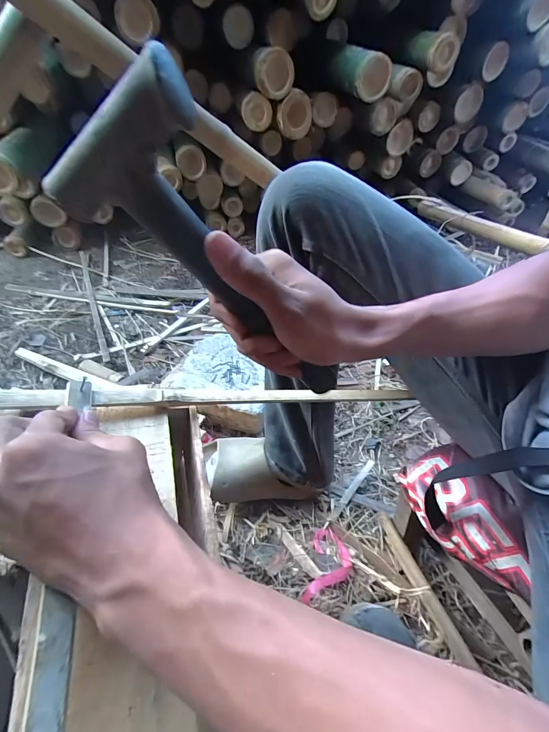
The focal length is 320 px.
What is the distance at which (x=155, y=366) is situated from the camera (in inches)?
31.38

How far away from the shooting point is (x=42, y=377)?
72.5 cm

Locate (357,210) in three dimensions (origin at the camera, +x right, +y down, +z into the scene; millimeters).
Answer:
(84, -157, 327)

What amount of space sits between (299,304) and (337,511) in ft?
1.694

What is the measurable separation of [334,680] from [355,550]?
488 mm

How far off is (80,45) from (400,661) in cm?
74.0

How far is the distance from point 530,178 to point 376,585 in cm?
162.0

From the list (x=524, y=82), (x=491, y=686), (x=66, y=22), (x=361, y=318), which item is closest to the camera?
(x=491, y=686)

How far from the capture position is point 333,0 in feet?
2.673

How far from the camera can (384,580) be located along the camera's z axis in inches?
20.44

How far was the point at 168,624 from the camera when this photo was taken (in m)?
0.147

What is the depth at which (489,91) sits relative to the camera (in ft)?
3.533

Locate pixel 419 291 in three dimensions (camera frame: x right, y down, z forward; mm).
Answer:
(152, -78, 341)

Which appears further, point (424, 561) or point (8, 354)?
point (8, 354)

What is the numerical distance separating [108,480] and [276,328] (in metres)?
0.134

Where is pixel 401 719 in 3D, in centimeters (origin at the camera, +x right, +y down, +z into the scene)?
(4.5, 12.5, 11.5)

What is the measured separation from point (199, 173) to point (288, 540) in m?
1.069

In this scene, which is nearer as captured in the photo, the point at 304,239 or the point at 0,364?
the point at 304,239

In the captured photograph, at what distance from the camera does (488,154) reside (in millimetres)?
1238

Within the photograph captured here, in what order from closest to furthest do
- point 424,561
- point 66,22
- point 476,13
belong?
point 66,22, point 424,561, point 476,13

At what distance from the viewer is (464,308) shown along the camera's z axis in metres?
0.263

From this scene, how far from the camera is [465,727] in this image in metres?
0.113

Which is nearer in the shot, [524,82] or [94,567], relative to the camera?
[94,567]
